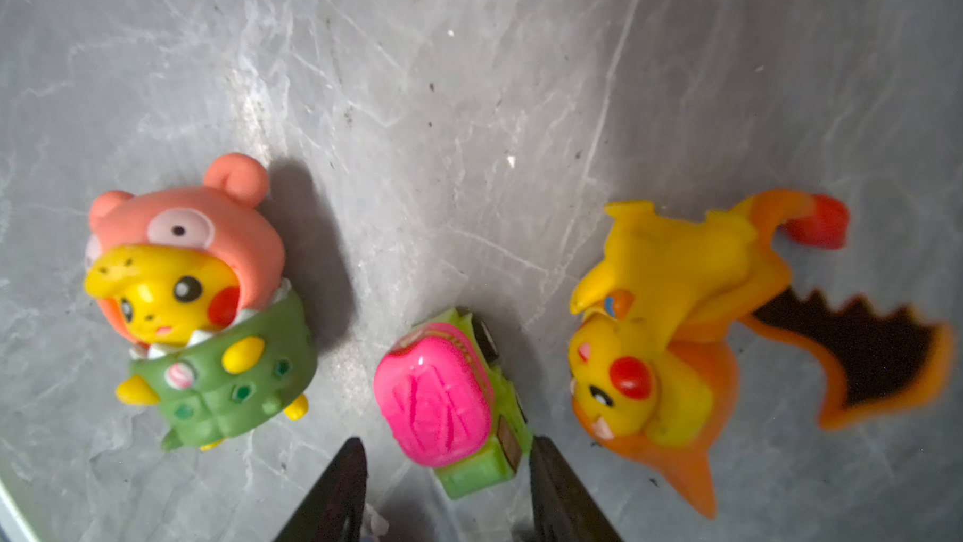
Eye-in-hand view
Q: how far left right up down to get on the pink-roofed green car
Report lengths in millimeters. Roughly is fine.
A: 2 to the left and 25 up
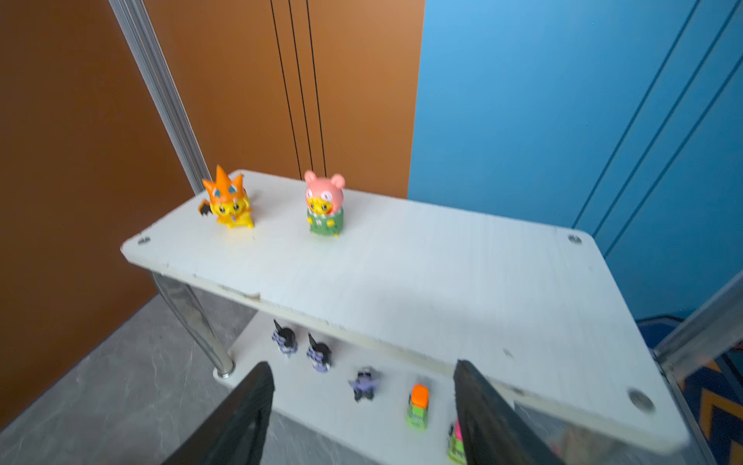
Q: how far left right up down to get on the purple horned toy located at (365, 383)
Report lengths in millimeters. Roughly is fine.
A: 0 to the left and 305 down
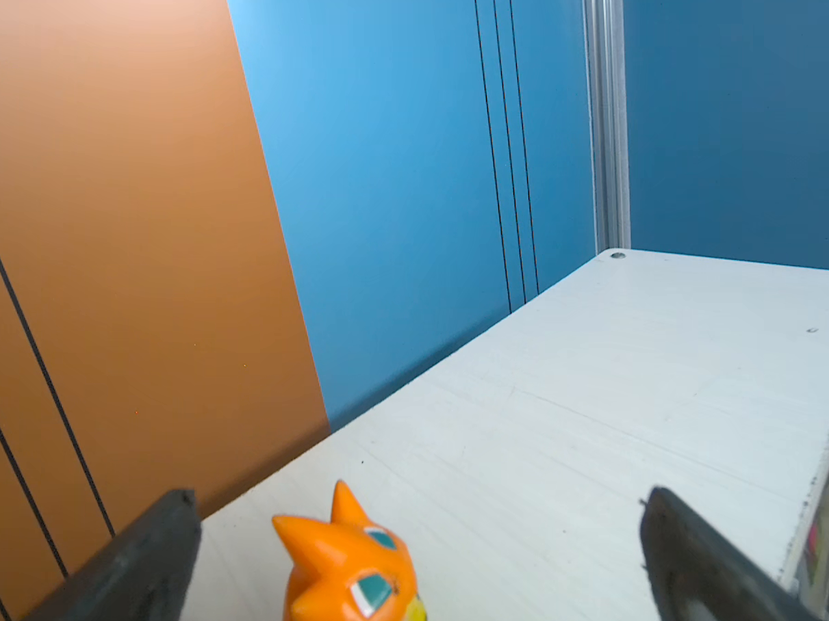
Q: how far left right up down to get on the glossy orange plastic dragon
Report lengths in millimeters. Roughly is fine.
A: 16 to the left and 32 down
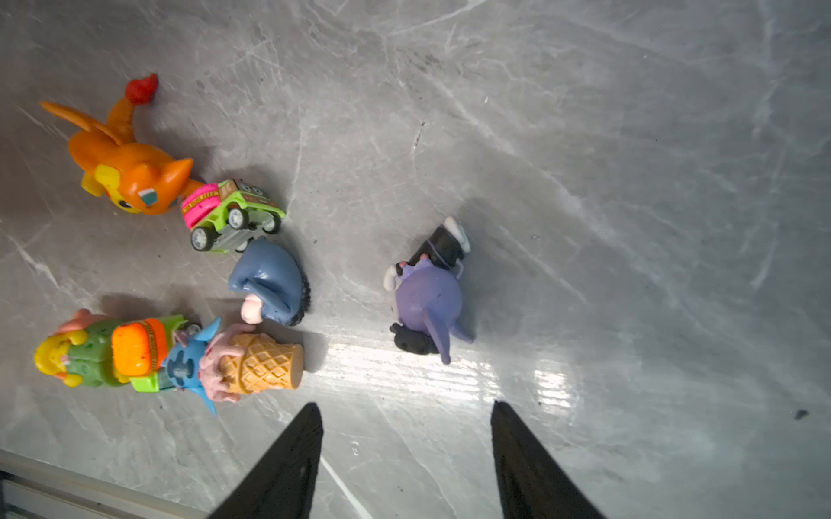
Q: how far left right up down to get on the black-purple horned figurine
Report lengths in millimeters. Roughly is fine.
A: 6 to the right and 20 up
